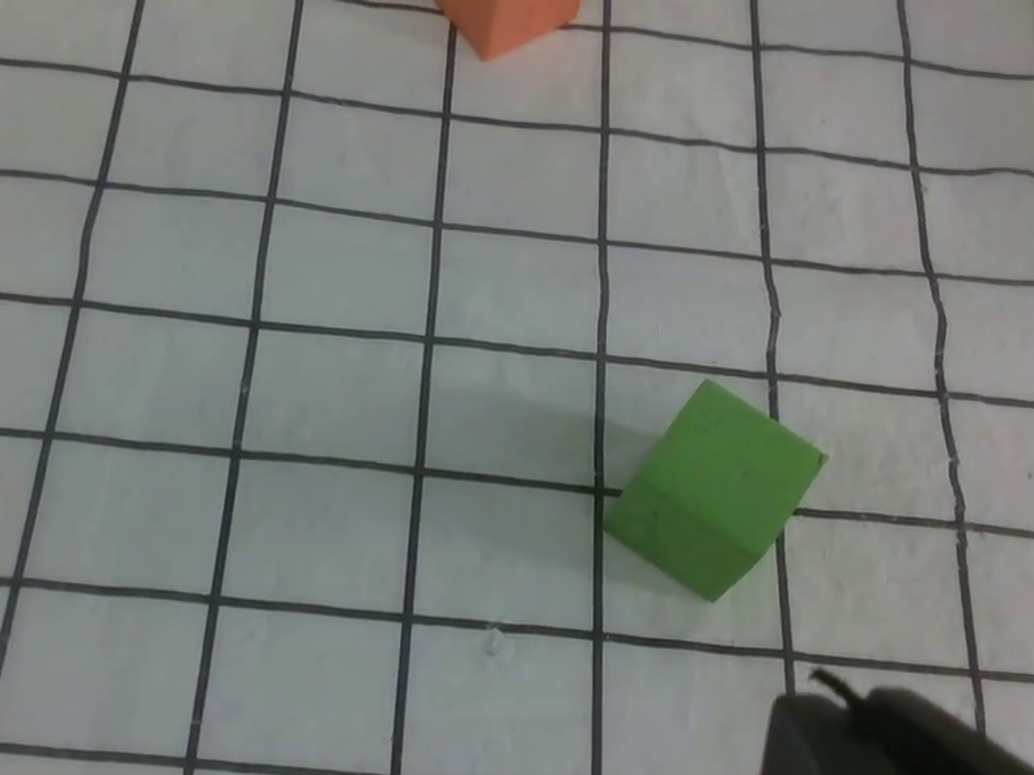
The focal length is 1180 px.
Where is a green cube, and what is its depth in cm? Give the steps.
Location: (714, 485)
Opposite edges: (660, 570), (768, 416)
Size in the image = sqrt((768 - 660)**2 + (570 - 416)**2) = 188 px
Physical size ~ 4.6 cm
Depth = focal length * physical size / size in the image = 1180 * 4.6 / 188 = 28.9 cm
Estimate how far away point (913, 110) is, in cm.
37.5
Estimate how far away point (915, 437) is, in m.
0.327
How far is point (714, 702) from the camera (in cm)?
29.1
